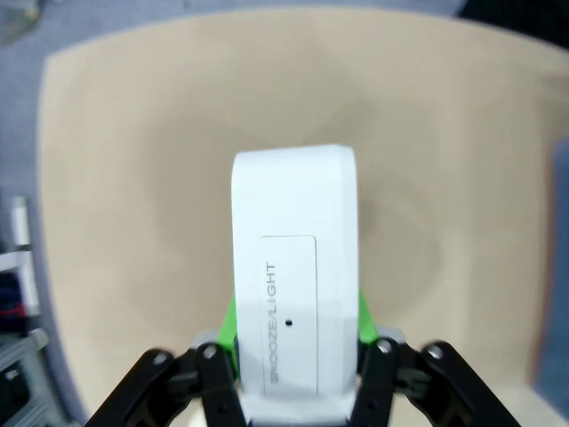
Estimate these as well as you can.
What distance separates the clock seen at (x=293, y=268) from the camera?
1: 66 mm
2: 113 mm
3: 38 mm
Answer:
2
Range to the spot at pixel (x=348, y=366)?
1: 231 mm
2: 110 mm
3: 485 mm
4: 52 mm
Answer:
2
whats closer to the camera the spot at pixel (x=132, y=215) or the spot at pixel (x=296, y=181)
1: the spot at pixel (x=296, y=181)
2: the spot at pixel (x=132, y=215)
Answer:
1
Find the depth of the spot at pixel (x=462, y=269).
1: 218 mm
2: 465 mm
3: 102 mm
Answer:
1
